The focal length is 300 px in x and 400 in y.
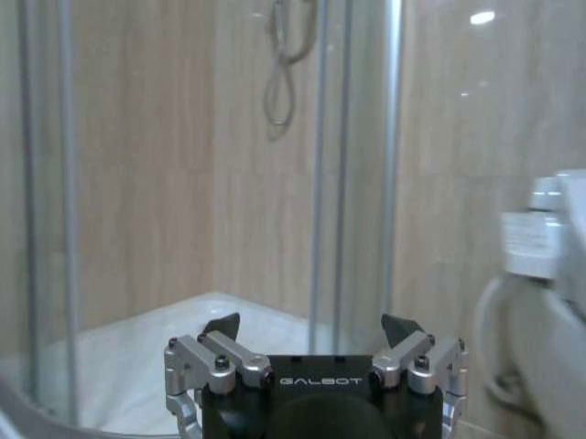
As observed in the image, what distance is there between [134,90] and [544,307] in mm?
1281

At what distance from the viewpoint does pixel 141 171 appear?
113.1 centimetres

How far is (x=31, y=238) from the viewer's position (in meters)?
0.85

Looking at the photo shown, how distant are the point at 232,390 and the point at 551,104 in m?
1.00

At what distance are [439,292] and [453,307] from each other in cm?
5.4

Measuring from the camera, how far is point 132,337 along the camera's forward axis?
1.05 meters

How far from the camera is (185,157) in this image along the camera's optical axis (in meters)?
1.29

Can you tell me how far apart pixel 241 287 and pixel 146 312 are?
0.40m

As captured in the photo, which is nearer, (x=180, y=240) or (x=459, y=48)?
(x=459, y=48)

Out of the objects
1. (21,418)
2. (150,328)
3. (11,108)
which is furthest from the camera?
(150,328)

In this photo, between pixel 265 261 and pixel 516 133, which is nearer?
pixel 516 133

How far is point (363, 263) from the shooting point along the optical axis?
40.21 inches

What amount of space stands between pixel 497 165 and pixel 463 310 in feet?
1.11

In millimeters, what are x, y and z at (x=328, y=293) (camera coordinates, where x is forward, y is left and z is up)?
(726, -75, -124)

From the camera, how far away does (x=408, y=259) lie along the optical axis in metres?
1.00

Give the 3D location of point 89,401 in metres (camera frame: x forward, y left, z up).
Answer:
(0.776, 0.549, -0.349)

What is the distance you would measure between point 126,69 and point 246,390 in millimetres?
1208

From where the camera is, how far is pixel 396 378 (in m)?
0.13

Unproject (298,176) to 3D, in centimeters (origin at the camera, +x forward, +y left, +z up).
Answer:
(120.7, -0.6, 14.9)

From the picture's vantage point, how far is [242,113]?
1344 millimetres

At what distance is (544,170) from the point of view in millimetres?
798

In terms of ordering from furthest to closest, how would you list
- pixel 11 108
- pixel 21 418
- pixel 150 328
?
pixel 150 328
pixel 11 108
pixel 21 418

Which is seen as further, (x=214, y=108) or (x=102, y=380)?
(x=214, y=108)
